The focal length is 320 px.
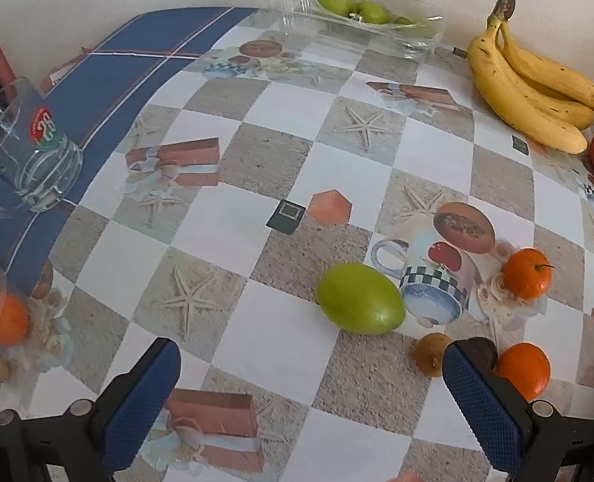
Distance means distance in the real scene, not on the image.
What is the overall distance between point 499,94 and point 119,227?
0.370m

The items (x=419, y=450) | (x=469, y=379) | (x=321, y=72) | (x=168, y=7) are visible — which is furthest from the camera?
(x=168, y=7)

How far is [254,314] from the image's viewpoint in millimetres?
194

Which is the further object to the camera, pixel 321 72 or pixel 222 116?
pixel 321 72

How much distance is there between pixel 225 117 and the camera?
263mm

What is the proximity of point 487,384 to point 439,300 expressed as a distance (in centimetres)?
12.5

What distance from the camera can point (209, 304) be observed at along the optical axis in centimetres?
19.8

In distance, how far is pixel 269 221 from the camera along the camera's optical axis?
22.2 cm

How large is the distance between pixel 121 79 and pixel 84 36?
1.439 feet

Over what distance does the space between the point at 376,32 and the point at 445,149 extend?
0.133m

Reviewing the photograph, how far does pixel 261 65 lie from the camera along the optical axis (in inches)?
11.96

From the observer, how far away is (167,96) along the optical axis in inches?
11.05

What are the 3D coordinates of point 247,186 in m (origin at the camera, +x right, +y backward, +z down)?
(-0.038, -0.235, -0.041)

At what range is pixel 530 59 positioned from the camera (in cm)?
23.1

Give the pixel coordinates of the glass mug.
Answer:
[23, 153]

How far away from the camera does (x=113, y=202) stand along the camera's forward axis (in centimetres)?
23.6

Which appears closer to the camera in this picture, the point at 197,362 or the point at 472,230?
the point at 197,362

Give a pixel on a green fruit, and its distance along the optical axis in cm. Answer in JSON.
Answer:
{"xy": [360, 306], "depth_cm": 16.3}

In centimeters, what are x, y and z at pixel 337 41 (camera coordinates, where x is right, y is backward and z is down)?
(4.8, -33.0, -24.5)
